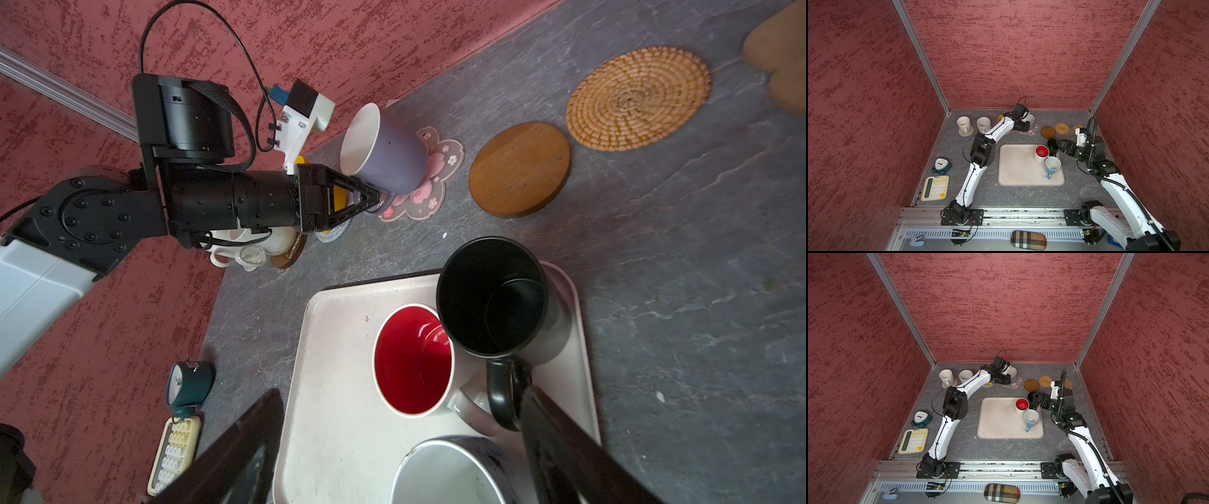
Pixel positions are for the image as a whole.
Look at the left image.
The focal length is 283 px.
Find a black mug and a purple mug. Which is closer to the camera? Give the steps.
Black mug: pixel (492, 296), depth ≈ 28.6 cm
Purple mug: pixel (388, 152), depth ≈ 33.1 cm
Depths: 28.6 < 33.1
Closer to the camera: black mug
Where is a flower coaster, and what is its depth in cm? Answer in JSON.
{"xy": [439, 175], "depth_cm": 39.9}
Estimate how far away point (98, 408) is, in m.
0.578
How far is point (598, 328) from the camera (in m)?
0.236
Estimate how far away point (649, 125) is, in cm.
25.8
